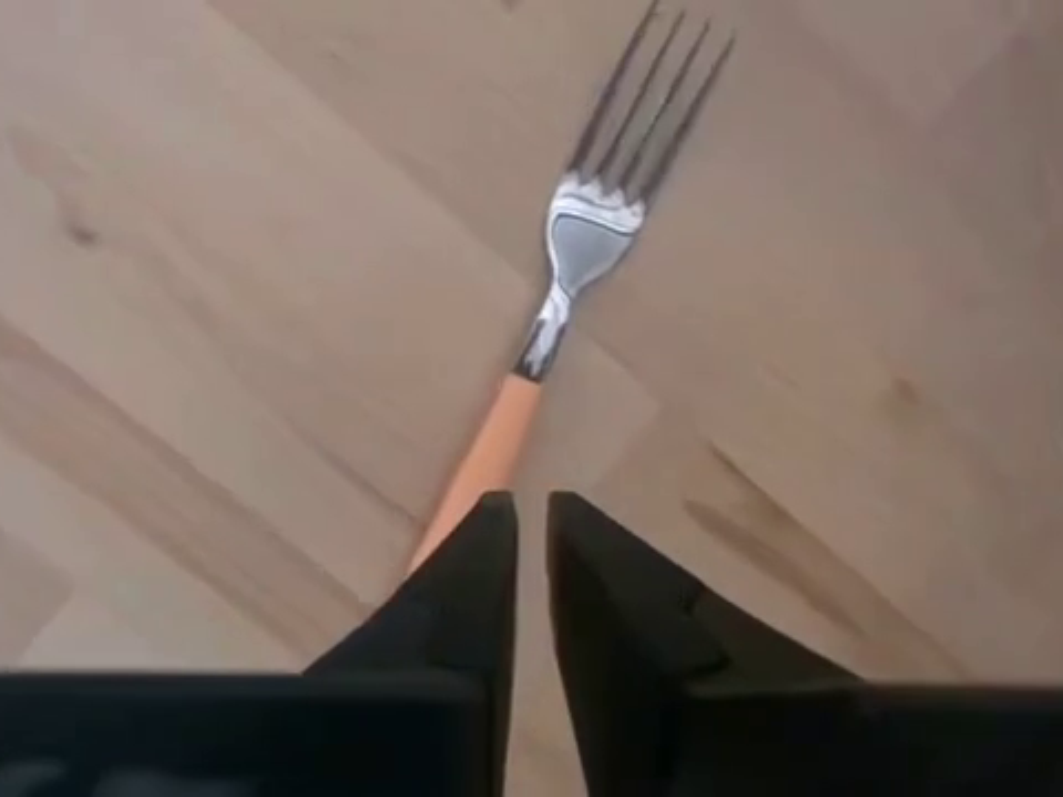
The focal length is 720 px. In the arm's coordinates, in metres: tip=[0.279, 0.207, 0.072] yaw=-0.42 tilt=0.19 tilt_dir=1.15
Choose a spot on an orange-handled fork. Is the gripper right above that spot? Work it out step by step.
Orange-handled fork: at (576, 246)
Going straight down, the gripper lands at: (503, 412)
Error right in the image ≈ 0.018 m
Error up in the image ≈ 0.042 m
Image right, in the arm's axes = (cos(yaw), sin(yaw)) = (cos(-0.42), sin(-0.42)) = (0.913, -0.408)
Image up, in the arm's axes = (-sin(yaw), cos(yaw)) = (0.408, 0.913)
Move = error right × image right + error up × image up = 0.018 × (0.913, -0.408) + 0.042 × (0.408, 0.913) = (0.034, 0.031) m
Goal = tip + move = (0.279, 0.207) + (0.034, 0.031) = (0.313, 0.238) m
Length of the move = √(0.034² + 0.031²) = 0.046 m
Lined up (within 0.02 m)? 0.046 ≥ 0.02, so no
